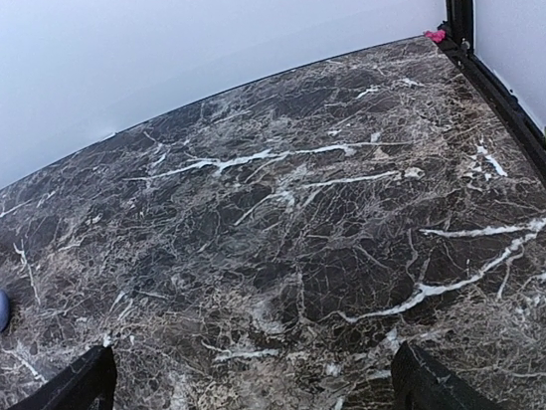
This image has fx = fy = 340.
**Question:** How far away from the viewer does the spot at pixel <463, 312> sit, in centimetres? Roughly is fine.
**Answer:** 19

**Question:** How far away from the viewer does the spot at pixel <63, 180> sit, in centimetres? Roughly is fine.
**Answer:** 46

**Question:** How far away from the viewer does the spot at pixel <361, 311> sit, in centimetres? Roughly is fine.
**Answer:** 22

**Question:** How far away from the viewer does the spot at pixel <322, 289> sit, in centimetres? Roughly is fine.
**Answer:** 24

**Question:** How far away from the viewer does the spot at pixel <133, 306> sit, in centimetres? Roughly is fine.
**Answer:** 28

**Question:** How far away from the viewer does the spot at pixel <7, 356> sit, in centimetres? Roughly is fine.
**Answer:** 29

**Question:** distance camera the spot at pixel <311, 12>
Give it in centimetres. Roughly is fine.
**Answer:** 39

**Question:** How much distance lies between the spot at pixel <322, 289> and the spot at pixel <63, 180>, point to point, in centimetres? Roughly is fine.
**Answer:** 44

